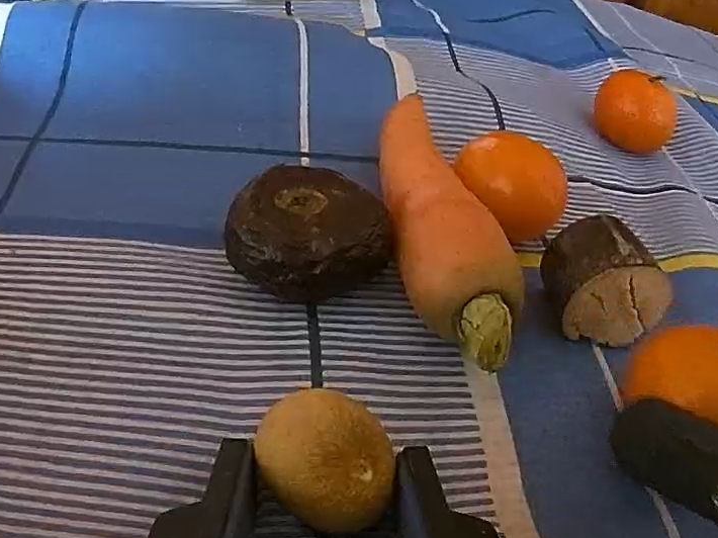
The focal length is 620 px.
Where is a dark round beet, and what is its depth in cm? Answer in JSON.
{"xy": [306, 231], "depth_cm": 15.2}
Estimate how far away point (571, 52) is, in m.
0.304
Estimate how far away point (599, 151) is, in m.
0.238
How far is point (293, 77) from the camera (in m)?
0.233
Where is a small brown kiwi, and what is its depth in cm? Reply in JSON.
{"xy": [324, 454], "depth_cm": 11.1}
